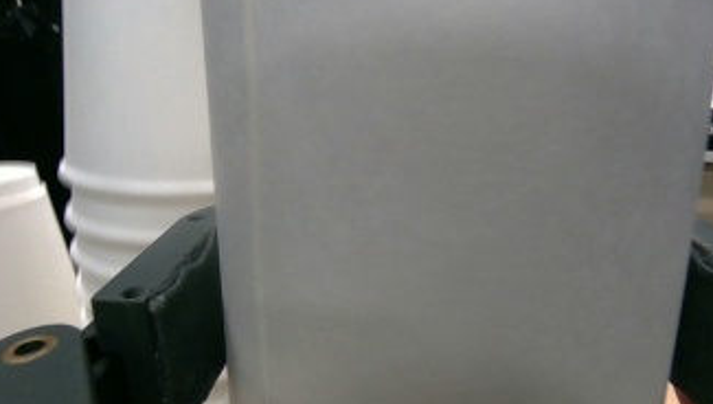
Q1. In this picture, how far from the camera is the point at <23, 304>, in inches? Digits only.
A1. 9.0

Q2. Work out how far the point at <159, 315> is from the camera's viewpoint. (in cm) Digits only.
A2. 6.5

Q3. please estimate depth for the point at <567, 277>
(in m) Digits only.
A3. 0.054

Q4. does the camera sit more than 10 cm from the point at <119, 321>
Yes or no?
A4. no

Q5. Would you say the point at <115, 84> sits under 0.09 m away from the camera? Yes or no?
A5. no

